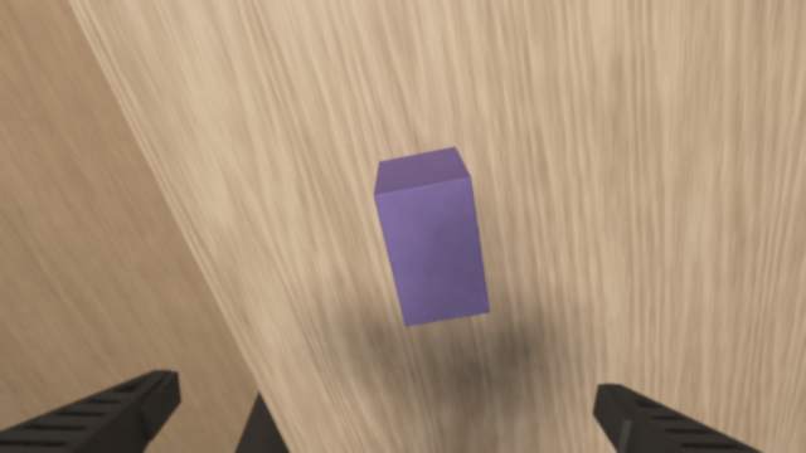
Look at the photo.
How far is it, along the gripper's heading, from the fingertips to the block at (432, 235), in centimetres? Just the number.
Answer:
12
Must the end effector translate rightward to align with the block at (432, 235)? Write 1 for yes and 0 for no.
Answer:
1
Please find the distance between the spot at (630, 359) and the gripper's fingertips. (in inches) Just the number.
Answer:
12
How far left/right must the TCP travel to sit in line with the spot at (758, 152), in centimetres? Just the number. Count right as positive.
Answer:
23
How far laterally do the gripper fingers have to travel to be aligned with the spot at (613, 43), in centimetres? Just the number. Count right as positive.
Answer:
13
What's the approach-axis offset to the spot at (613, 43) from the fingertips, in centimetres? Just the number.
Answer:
17
